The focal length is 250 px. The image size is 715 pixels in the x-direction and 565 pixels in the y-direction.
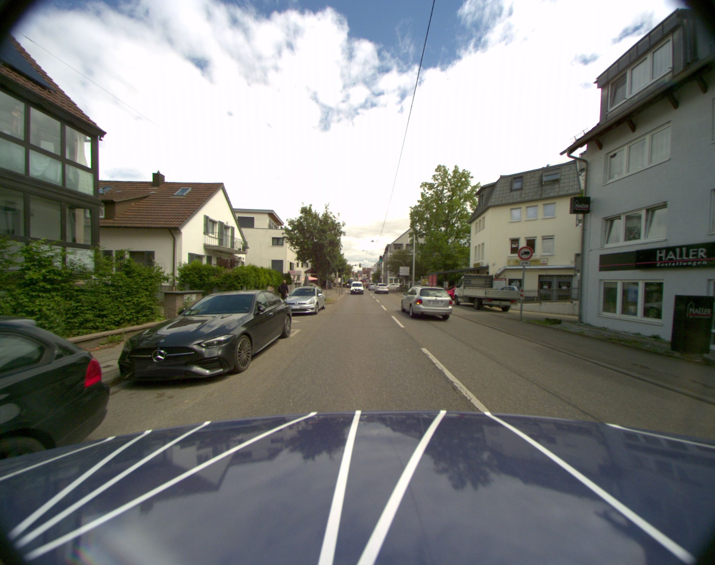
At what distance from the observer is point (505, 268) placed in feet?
76.9

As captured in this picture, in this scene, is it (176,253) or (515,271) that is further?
(515,271)

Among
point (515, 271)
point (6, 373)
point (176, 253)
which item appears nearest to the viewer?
point (6, 373)

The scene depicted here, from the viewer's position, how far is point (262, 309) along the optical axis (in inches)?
243

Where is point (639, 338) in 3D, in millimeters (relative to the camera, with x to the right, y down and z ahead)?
(9835, 1878, 8803)

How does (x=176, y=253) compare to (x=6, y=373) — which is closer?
(x=6, y=373)

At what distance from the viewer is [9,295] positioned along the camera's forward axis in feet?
15.2

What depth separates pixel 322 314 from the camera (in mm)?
13871

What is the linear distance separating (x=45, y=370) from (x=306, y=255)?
1672cm

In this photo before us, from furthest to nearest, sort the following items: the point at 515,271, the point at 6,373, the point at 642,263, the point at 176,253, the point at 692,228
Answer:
the point at 515,271
the point at 176,253
the point at 642,263
the point at 692,228
the point at 6,373

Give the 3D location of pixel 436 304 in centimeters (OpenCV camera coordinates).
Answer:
(313, 80, 1018)

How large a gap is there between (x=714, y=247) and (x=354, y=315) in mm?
12135

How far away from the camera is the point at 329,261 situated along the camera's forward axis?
19.4 m

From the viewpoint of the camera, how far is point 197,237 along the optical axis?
16.7 metres

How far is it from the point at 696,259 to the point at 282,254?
30351 millimetres

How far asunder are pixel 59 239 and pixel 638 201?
69.4ft

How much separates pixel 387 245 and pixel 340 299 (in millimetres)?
53349

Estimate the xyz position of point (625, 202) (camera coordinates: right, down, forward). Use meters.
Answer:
(10.13, -3.15, 9.55)

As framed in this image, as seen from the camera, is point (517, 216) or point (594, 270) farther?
point (517, 216)

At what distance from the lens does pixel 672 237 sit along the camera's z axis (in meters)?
8.05

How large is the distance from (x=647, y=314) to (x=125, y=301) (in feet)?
63.2

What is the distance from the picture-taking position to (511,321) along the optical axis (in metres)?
11.5

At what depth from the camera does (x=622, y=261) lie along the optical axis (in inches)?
377
